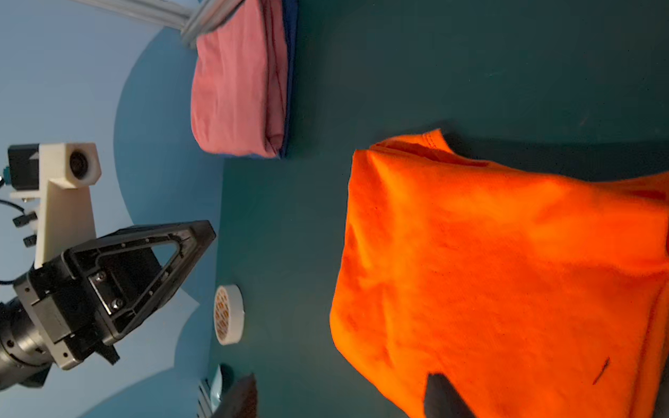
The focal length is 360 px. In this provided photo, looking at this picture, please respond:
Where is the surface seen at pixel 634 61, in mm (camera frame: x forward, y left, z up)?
(178, -152, 70)

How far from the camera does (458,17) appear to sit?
10.49 inches

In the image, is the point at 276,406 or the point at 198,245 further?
the point at 276,406

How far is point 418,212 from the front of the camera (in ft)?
0.856

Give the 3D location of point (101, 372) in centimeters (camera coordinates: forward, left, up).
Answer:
(71.5, 45.9, -30.0)

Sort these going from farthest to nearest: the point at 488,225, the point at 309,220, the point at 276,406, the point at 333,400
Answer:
the point at 276,406 > the point at 309,220 > the point at 333,400 > the point at 488,225

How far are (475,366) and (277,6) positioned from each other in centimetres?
44.5

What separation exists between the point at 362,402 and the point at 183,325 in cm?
55.7

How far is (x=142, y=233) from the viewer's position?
244 mm

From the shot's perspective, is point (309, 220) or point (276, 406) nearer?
point (309, 220)

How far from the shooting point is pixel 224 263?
27.95 inches

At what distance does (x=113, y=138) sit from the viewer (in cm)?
66.9

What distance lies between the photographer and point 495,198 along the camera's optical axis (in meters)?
0.214

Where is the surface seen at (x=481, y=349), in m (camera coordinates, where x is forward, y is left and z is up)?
(0.225, -0.092, -0.081)

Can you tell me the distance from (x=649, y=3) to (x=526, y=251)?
0.130 metres

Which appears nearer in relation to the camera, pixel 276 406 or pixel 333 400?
pixel 333 400

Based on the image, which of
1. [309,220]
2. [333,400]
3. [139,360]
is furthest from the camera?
[139,360]

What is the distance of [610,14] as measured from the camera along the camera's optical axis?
186 millimetres

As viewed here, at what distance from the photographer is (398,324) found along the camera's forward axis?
0.274 metres

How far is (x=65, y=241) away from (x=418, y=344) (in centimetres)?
25.3

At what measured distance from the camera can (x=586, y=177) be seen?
197mm

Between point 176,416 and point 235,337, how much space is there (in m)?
0.337

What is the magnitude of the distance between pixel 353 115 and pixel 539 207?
0.220 metres
